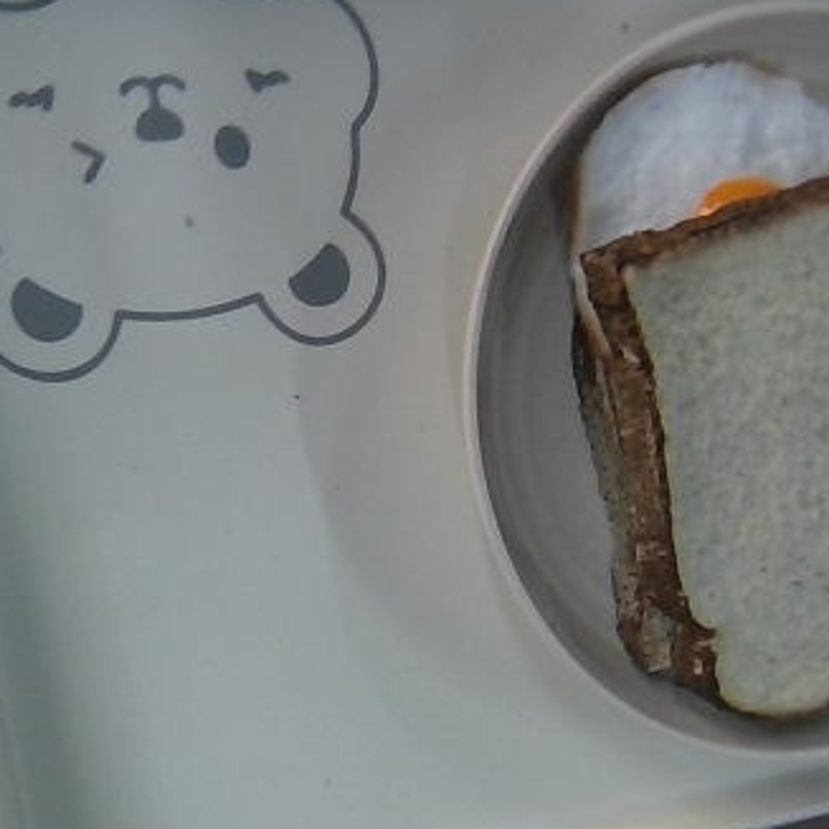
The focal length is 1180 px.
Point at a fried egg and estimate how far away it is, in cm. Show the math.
Pixel: (713, 138)
Edges: (680, 66), (718, 187)
Size in pixels = √((718 - 680)² + (187 - 66)²) = 127 px
Physical size ≈ 3.0 cm
Distance from the camera = focal length · physical size / size in pixels = 1180 · 3.0 / 127 = 27.9 cm
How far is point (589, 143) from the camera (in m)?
0.285
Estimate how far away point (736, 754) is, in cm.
31.1
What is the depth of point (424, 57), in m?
0.282
